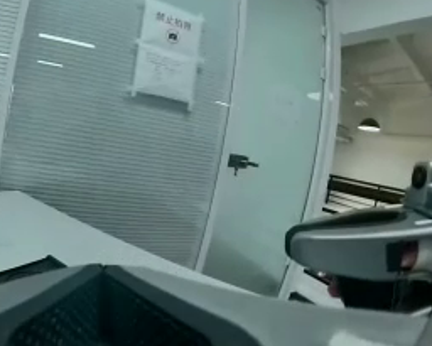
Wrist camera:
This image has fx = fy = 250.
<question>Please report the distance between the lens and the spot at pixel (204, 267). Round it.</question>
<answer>About 151 centimetres.</answer>
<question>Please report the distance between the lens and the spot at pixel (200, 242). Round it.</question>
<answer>About 142 centimetres.</answer>
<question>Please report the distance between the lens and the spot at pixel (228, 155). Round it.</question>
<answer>About 141 centimetres.</answer>
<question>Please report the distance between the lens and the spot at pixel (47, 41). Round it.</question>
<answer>About 75 centimetres.</answer>
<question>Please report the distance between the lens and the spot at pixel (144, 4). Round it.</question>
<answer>About 97 centimetres.</answer>
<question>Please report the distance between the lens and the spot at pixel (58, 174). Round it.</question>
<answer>About 88 centimetres.</answer>
